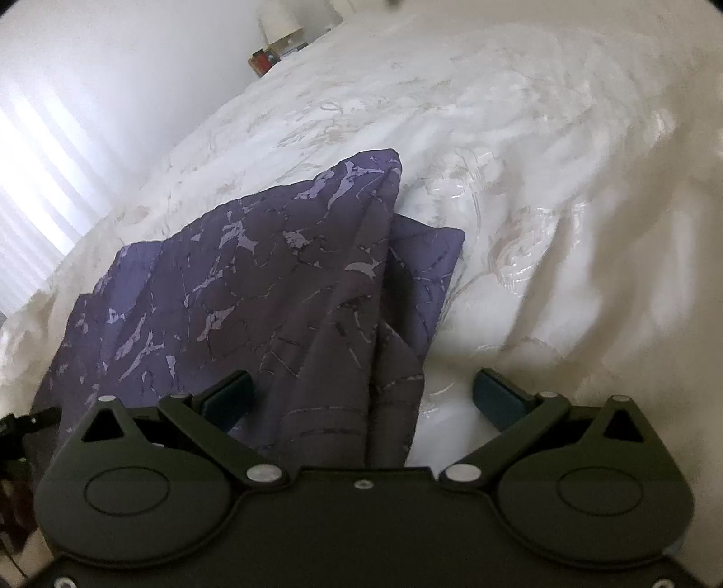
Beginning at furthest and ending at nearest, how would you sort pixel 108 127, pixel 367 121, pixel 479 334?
1. pixel 108 127
2. pixel 367 121
3. pixel 479 334

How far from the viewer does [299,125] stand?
0.453m

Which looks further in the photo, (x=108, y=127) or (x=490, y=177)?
(x=108, y=127)

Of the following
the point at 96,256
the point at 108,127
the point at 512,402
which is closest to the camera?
the point at 512,402

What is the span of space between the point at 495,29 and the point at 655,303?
1.925 ft

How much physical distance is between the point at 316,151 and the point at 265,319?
0.847 ft

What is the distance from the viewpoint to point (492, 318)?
0.148 meters

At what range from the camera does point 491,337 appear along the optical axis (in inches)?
5.61

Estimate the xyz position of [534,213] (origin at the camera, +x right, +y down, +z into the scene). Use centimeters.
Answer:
(9.6, -5.0, 17.1)

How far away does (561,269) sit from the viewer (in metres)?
0.143

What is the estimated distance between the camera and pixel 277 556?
3.8cm

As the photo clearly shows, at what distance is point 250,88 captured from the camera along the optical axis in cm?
91.3

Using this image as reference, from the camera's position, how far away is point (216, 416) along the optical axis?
102 mm

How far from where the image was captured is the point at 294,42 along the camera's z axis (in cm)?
133.7

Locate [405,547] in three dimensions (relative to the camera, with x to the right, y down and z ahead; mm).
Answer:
(6, 37, 40)

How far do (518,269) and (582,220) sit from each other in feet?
0.160

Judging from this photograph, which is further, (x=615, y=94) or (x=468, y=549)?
(x=615, y=94)

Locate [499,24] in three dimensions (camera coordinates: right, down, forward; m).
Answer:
(0.247, -0.513, 0.431)

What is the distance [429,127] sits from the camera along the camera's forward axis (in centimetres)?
28.8

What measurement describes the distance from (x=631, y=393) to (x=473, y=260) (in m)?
0.104

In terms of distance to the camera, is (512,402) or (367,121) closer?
(512,402)

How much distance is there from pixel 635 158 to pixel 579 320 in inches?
5.42

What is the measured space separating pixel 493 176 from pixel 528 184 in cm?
2.7
